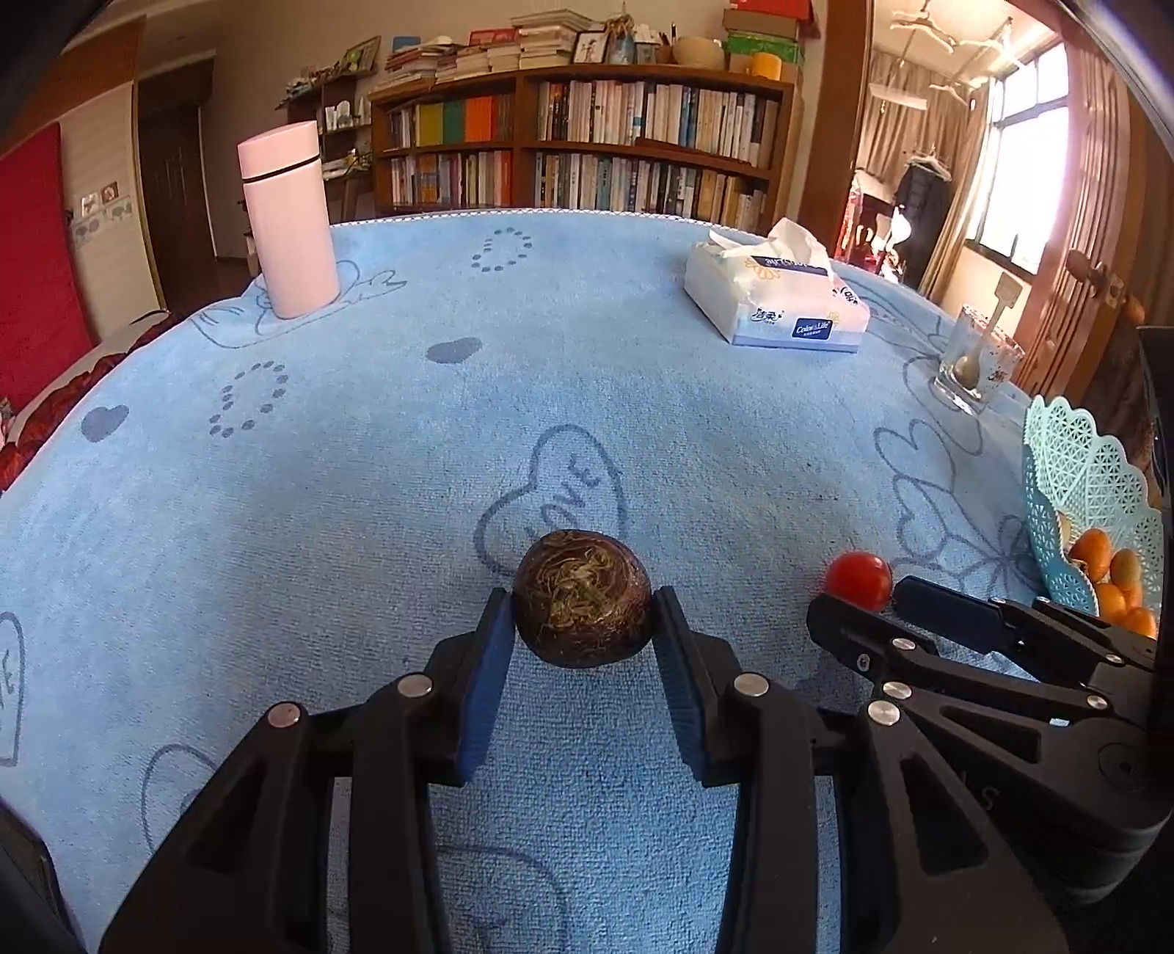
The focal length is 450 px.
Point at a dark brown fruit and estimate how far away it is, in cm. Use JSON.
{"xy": [582, 599], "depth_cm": 10.9}
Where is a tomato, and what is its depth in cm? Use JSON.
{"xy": [859, 580], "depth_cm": 14.0}
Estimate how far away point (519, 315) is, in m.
0.284
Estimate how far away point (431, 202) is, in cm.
149.7
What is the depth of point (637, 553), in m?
0.167
